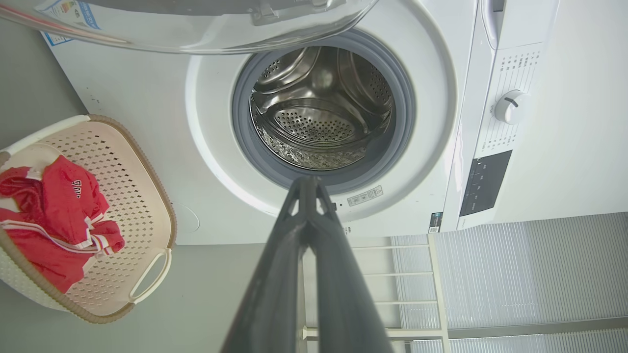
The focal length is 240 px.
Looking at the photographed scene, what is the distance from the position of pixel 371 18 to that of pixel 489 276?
1.86 meters

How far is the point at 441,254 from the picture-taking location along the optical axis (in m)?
1.68

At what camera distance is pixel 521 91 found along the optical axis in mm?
396

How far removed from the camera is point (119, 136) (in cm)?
42.5

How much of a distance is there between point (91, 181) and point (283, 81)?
0.58 metres

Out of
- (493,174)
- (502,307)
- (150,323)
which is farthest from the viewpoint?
(502,307)

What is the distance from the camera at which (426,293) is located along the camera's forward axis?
1.60m

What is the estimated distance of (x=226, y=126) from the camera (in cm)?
48.7

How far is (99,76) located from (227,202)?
0.35m

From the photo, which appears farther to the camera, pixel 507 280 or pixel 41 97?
pixel 507 280

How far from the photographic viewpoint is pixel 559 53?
1.224 ft

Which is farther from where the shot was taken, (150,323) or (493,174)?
(150,323)

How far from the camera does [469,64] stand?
378mm

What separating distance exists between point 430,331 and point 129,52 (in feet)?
6.54

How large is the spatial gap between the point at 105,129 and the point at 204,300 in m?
0.68

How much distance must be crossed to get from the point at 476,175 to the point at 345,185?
10.65 inches

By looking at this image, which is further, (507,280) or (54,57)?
(507,280)

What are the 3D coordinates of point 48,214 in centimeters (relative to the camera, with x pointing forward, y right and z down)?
(35.5, -40.5, 6.7)

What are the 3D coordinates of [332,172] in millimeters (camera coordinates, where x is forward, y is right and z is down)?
(558, 50, 6)

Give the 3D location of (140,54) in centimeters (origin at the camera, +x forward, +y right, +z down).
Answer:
(40.4, -29.1, -19.9)

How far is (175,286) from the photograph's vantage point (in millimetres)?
707

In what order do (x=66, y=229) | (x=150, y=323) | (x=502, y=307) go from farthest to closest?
(x=502, y=307) > (x=150, y=323) > (x=66, y=229)

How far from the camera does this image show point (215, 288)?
90.1cm
